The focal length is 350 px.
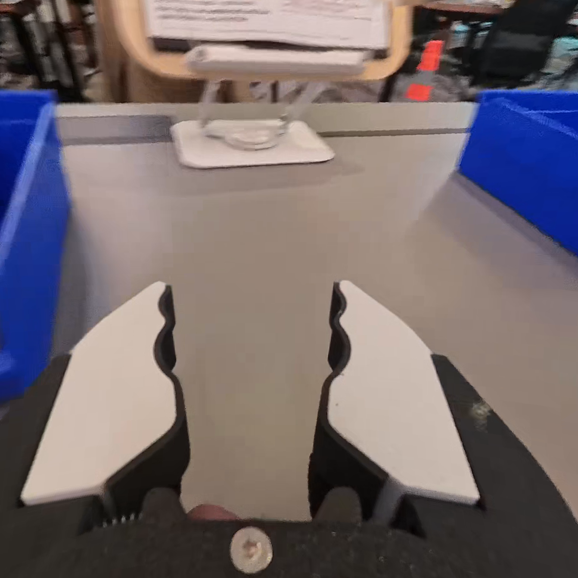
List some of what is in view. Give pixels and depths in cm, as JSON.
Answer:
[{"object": "bare grey counter", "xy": [245, 218], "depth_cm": 39.6}]

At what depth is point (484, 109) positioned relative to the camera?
1.652ft

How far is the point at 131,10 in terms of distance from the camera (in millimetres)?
348

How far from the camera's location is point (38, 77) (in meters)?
2.000

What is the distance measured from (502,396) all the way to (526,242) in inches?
9.63

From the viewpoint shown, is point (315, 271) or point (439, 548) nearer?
point (439, 548)

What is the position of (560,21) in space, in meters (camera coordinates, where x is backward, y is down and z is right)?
(-2.541, -1.705, 1.721)

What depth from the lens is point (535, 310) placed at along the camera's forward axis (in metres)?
0.342

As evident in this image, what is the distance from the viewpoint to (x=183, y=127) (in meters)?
0.557

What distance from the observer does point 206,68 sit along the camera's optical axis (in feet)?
1.234

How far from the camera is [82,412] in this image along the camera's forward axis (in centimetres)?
6.8

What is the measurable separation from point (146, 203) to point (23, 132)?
131mm

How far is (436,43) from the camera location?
1.723 meters

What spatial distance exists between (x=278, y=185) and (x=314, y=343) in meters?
0.260

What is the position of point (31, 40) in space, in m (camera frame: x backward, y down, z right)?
(-1.923, -1.405, -1.477)

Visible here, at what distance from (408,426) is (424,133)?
0.715m
